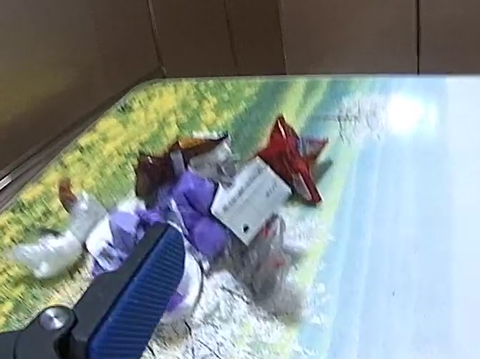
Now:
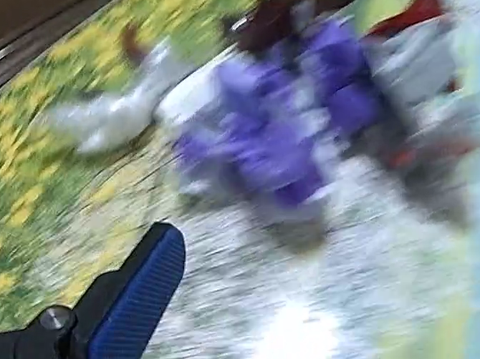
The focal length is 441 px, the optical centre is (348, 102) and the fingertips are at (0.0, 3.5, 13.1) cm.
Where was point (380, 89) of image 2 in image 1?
[221, 221]
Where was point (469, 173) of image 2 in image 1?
[308, 277]
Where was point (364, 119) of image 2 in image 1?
[219, 243]
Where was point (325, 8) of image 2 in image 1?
[195, 154]
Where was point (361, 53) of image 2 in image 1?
[210, 192]
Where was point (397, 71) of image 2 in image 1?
[226, 208]
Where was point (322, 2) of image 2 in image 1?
[190, 151]
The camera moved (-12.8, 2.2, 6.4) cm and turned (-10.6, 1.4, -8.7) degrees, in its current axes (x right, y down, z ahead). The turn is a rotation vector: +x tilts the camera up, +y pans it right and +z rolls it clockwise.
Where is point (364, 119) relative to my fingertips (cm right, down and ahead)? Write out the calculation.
Match in image 1: (219, 243)
Lens distortion: too large to triangulate
Depth by eye ≈ 26.5 cm
Right of the camera = (x - centre x) · depth / focal length = (364 - 348) · 26.5 / 441 = 1.0 cm
Down from the camera = (y - centre y) · depth / focal length = (119 - 102) · 26.5 / 441 = 1.0 cm
From the fingertips = (right, down, depth) - fingertips = (1.0, 1.0, 26.5) - (0.0, 3.5, 13.1) = (1.0, -2.5, 13.4) cm
Between the fingers? no
